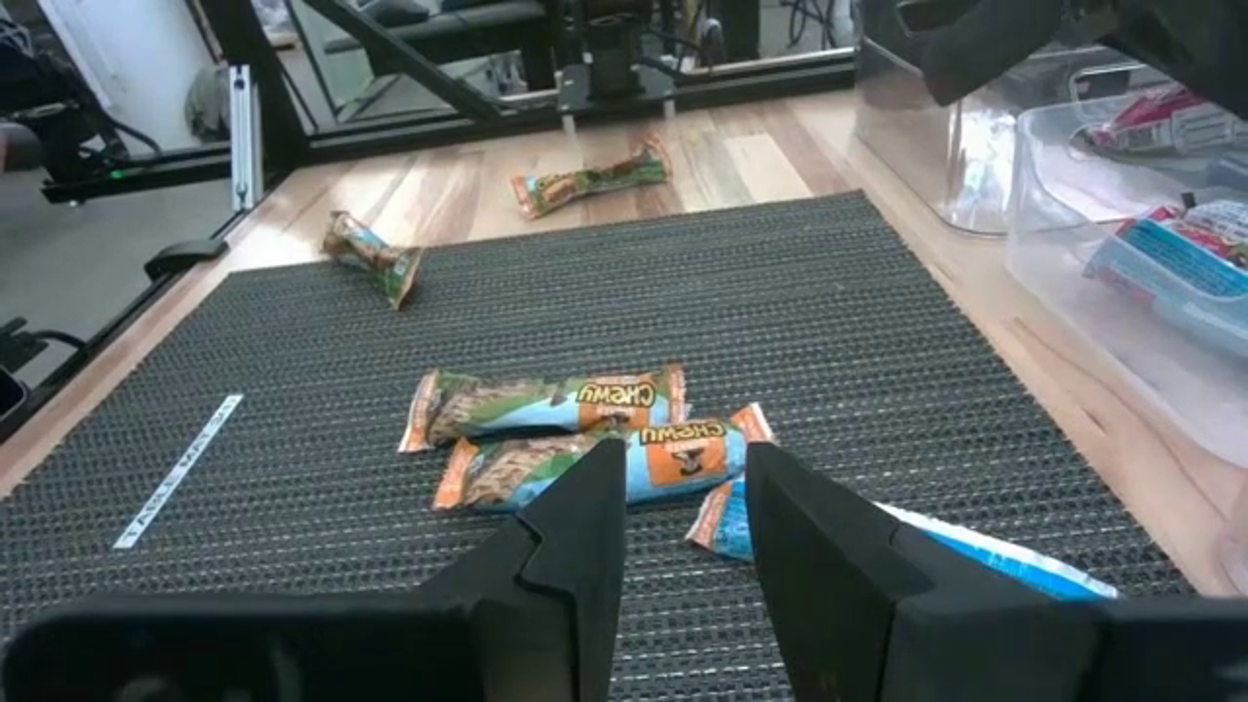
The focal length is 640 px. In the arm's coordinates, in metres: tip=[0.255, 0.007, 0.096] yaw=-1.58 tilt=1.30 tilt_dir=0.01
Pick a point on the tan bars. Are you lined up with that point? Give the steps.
Tan bars: pixel (550, 404)
Where the gripper would land if lowered vertically: below the image
Gap right in the image: about -0.054 m
Gap up in the image: about 0.137 m
Image right, in the arm's axes = (cos(yaw), sin(yaw)) = (cos(-1.58), sin(-1.58)) = (-0.009, -1.000)
Image up, in the arm's axes = (-sin(yaw), cos(yaw)) = (1.000, -0.009)
Move = gap right * image right + gap up * image up = -0.054 * (-0.009, -1.000) + 0.137 * (1.000, -0.009) = (0.137, 0.053) m
Goal = tip + move = (0.255, 0.007) + (0.137, 0.053) = (0.392, 0.060) m
Length of the move = sqrt(0.137^2 + 0.053^2) = 0.147 m
Lined up (within 0.02 m)? 0.147 >= 0.02, so no
